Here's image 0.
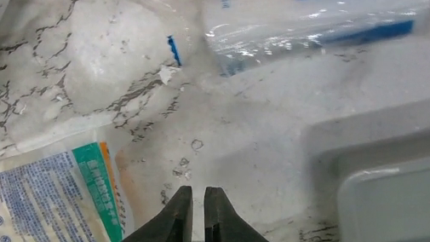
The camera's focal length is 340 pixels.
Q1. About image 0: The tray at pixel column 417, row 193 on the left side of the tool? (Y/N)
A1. N

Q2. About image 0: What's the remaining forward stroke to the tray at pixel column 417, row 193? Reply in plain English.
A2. About 0.3 inches, forward only.

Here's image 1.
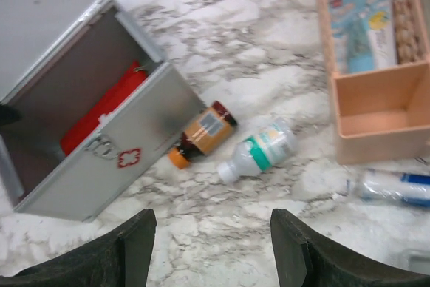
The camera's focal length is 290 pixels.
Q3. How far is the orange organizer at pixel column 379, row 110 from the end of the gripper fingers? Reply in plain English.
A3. Around 11.1 inches, I'd say.

